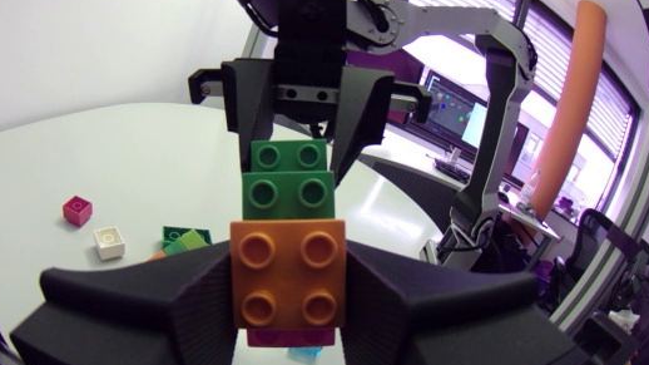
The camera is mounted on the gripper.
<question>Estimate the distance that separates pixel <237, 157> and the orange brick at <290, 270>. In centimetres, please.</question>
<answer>60.0 centimetres.</answer>
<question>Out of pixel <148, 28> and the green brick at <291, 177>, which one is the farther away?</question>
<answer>Pixel <148, 28>.</answer>
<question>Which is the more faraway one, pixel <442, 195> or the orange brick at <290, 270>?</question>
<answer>Pixel <442, 195>.</answer>
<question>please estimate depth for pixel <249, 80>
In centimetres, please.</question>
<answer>15.0 centimetres.</answer>
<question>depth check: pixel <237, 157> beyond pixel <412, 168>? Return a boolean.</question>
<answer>False</answer>
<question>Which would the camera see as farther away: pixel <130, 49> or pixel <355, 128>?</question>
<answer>Pixel <130, 49>.</answer>
